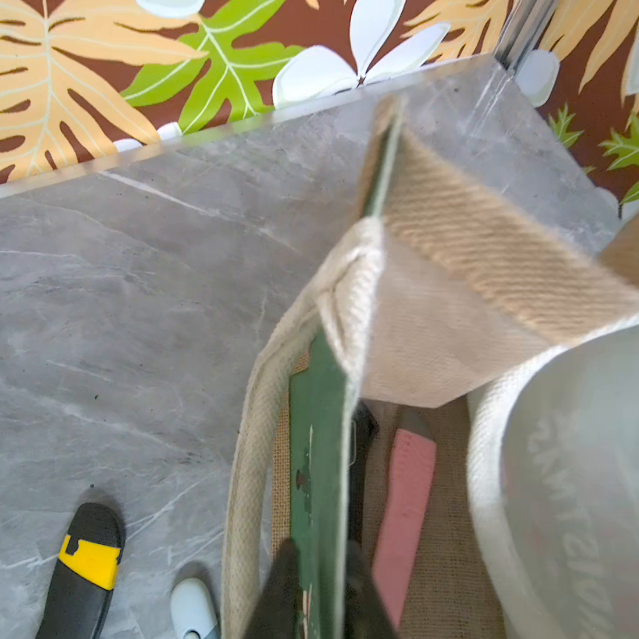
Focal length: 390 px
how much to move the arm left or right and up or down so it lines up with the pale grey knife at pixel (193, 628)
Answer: left 7.9 centimeters, down 18.2 centimeters
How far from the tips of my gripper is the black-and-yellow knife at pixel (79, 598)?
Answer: 23.9 centimeters
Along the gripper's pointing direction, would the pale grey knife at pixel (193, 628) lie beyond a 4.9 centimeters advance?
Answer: yes
